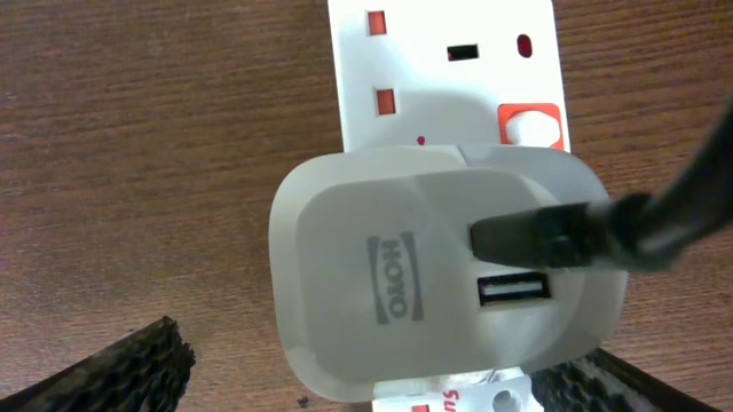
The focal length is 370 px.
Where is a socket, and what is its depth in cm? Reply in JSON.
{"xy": [441, 80], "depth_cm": 10.9}
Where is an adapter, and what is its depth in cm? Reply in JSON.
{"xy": [389, 230], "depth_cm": 7.2}
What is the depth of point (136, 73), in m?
0.14
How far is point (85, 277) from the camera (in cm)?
13.6
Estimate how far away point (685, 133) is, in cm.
13.5
